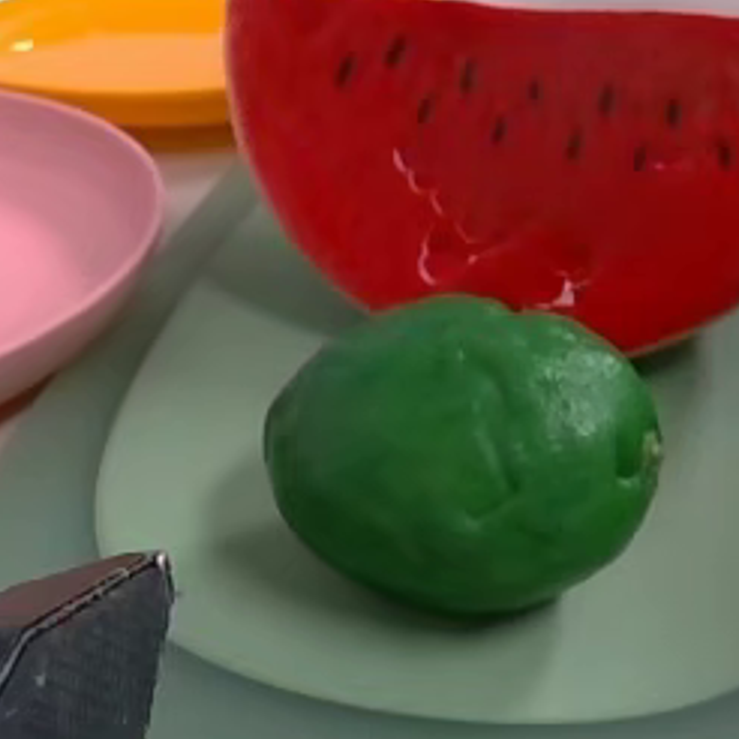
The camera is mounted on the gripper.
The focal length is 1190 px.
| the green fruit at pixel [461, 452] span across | 6.7 cm |
